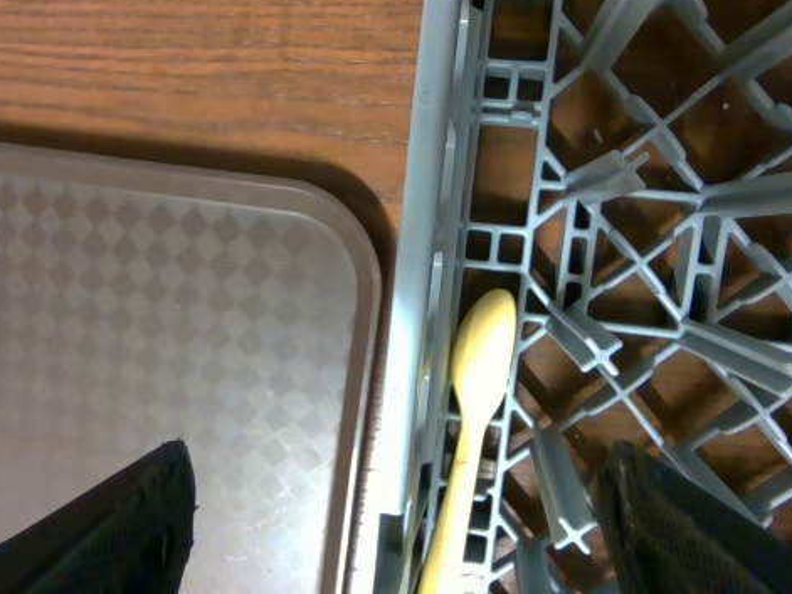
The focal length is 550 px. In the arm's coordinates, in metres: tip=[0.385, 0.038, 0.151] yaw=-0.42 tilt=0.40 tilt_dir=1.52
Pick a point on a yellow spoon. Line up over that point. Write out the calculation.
Yellow spoon: at (483, 350)
Going straight down, the gripper lands at: (423, 397)
Gap right in the image ≈ 0.017 m
Gap up in the image ≈ 0.003 m
Image right, in the arm's axes = (cos(yaw), sin(yaw)) = (cos(-0.42), sin(-0.42)) = (0.913, -0.408)
Image up, in the arm's axes = (-sin(yaw), cos(yaw)) = (0.408, 0.913)
Move = gap right × image right + gap up × image up = 0.017 × (0.913, -0.408) + 0.003 × (0.408, 0.913) = (0.017, -0.004) m
New position = tip + move = (0.385, 0.038) + (0.017, -0.004) = (0.402, 0.034) m
Distance to move = √(0.017² + (-0.004)²) = 0.017 m
Lined up already (within 0.02 m)? 0.017 < 0.02, so yes
